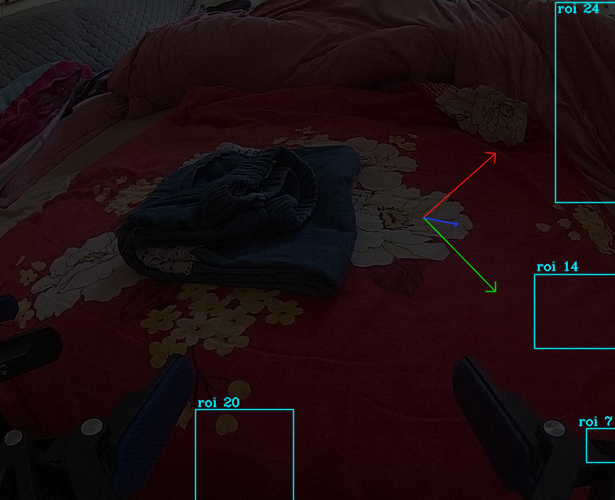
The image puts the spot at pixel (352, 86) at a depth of twenty-three inches.
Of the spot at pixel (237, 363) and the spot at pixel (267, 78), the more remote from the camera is the spot at pixel (267, 78).
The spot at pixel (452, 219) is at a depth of twelve inches.
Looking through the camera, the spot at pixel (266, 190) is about eleven inches away.
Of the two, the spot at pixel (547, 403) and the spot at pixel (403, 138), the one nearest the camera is the spot at pixel (547, 403).
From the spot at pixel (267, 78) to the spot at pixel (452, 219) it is twenty inches.
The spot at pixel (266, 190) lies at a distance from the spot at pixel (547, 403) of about ten inches.
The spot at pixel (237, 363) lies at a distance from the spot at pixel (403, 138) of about sixteen inches.
